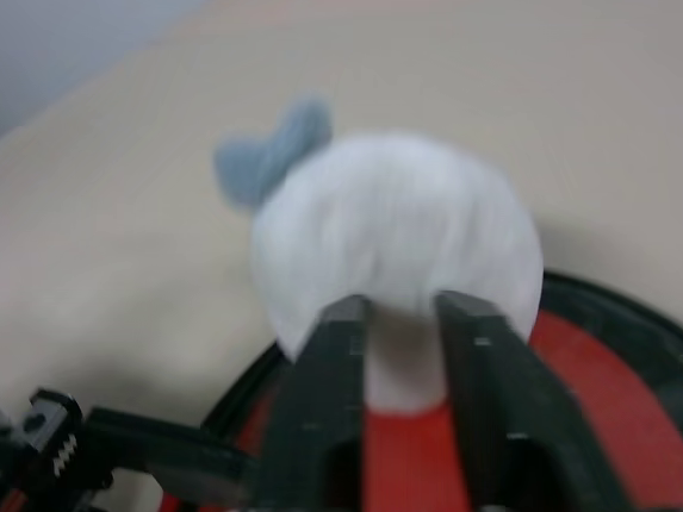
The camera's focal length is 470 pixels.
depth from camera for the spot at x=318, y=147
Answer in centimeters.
11.7 cm

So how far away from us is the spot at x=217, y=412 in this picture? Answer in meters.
0.173 m

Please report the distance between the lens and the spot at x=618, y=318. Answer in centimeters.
15.5 cm

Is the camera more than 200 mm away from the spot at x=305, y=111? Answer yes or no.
no

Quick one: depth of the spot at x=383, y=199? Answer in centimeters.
10.6 cm

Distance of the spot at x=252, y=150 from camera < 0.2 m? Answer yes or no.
yes

